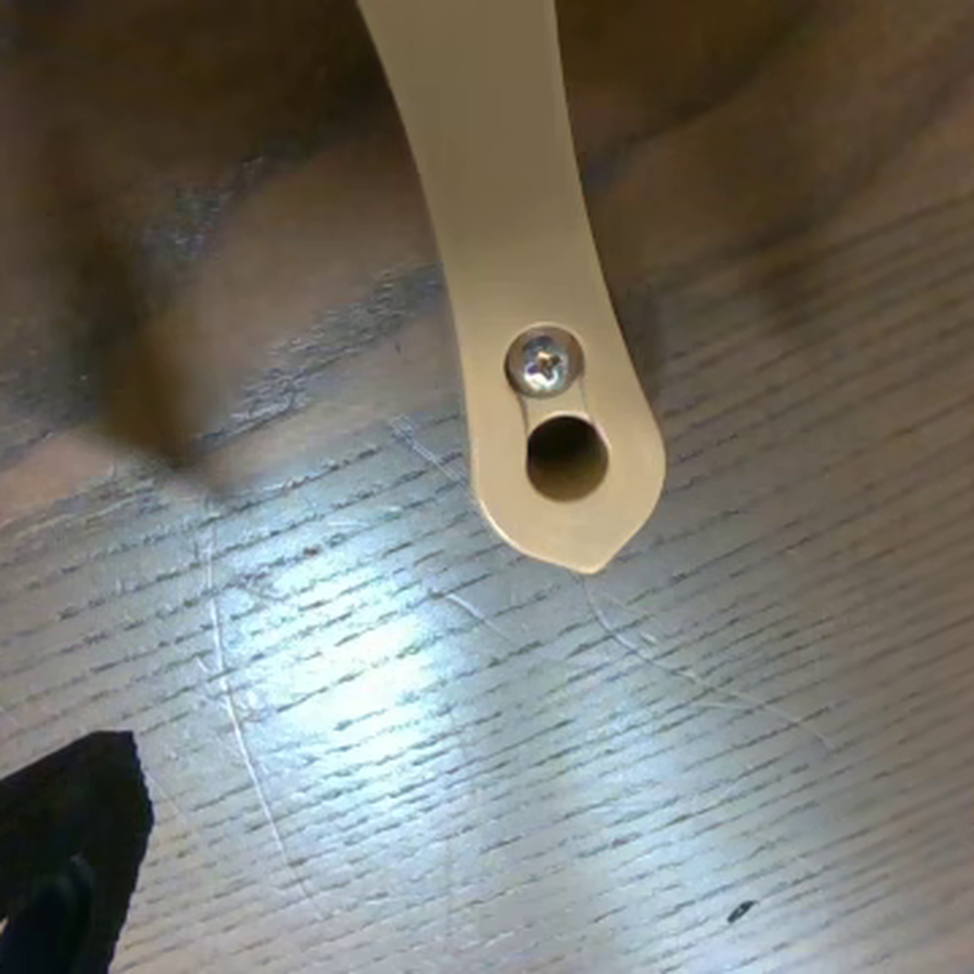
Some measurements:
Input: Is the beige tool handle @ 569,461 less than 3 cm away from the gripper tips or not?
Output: no
